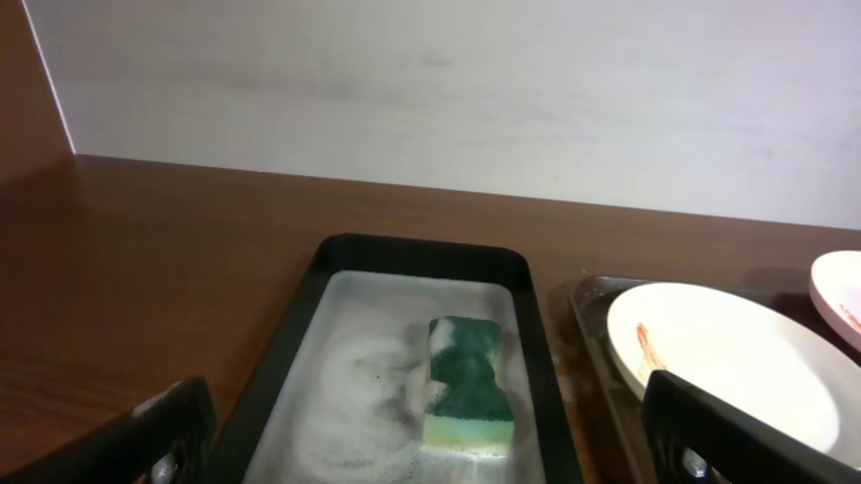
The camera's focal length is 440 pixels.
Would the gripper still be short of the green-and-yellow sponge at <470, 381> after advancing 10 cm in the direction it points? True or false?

True.

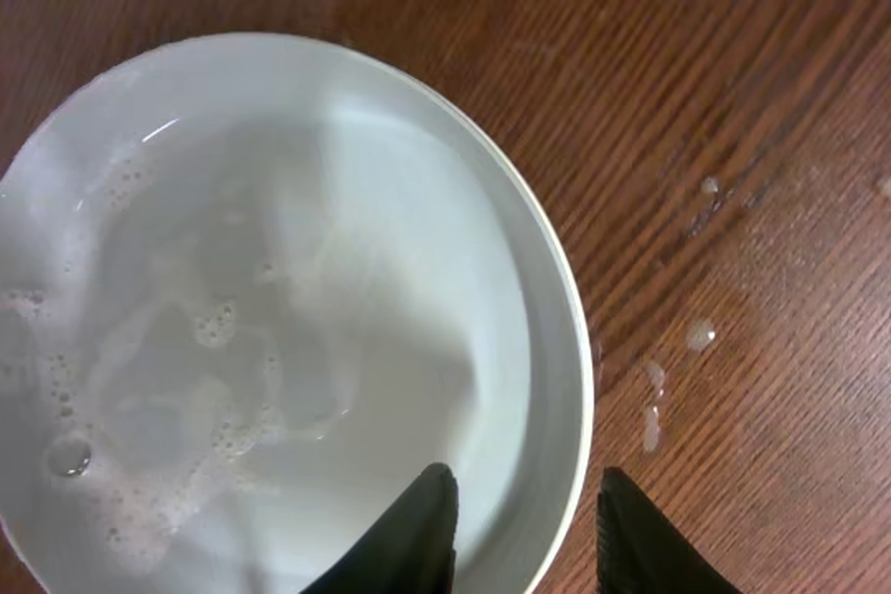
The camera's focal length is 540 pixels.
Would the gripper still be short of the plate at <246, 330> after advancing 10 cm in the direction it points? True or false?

False.

